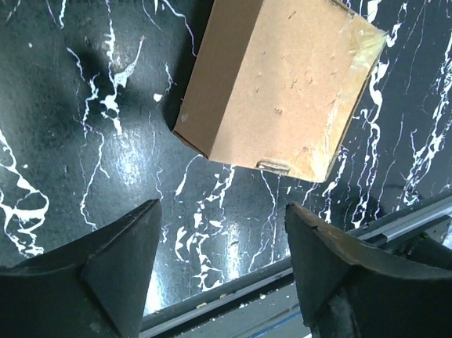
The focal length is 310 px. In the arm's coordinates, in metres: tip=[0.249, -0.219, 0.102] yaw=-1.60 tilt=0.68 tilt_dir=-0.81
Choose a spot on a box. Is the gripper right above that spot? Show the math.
Box: at (286, 59)
Spot straight below the gripper: (160, 149)
Offset right in the picture ≈ 0.058 m
Offset up in the picture ≈ 0.066 m
Picture right, in the arm's axes = (cos(yaw), sin(yaw)) = (cos(-1.60), sin(-1.60)) = (-0.029, -1.000)
Picture up, in the arm's axes = (-sin(yaw), cos(yaw)) = (1.000, -0.029)
Move = offset right × picture right + offset up × picture up = 0.058 × (-0.029, -1.000) + 0.066 × (1.000, -0.029) = (0.064, -0.060) m
Goal = tip + move = (0.249, -0.219) + (0.064, -0.060) = (0.313, -0.279) m
Distance to move = √(0.064² + (-0.060)²) = 0.088 m
Lined up (within 0.02 m)? 0.088 ≥ 0.02, so no
